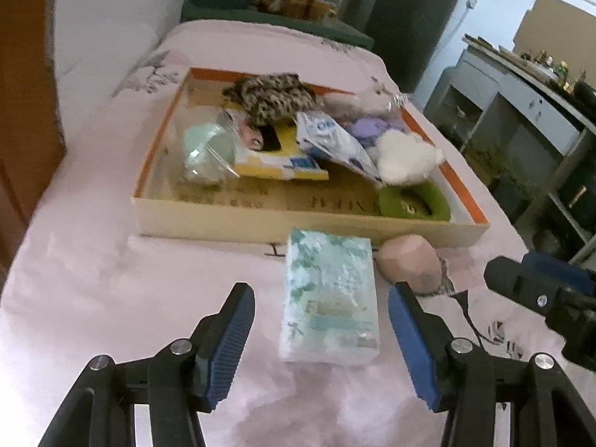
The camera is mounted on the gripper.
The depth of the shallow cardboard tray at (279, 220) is 7.3 in.
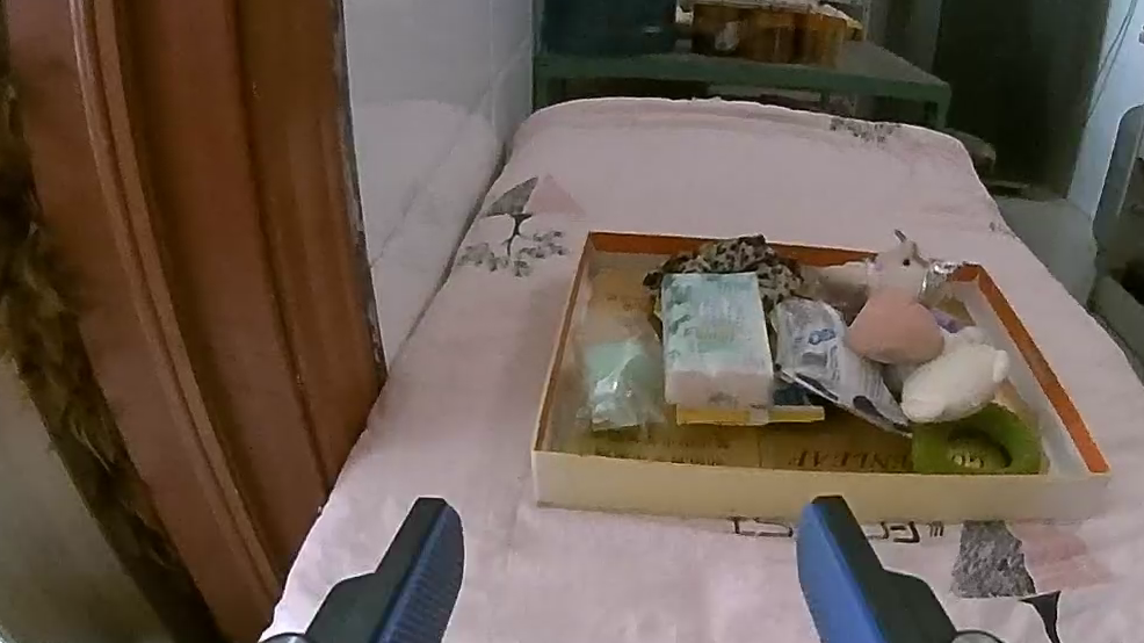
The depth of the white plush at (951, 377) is 13.2 in.
